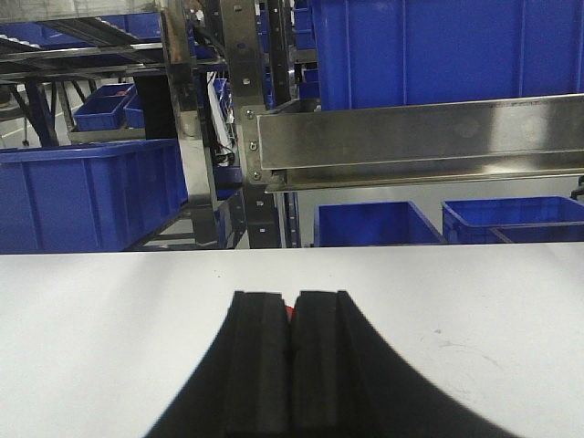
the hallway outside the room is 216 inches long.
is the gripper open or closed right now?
it looks closed
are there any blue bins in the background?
yes, there are several blue bins behind the table.
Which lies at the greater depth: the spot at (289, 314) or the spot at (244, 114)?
spot at (244, 114)
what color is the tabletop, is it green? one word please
white
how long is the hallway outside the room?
the hallway is 216 inches long.
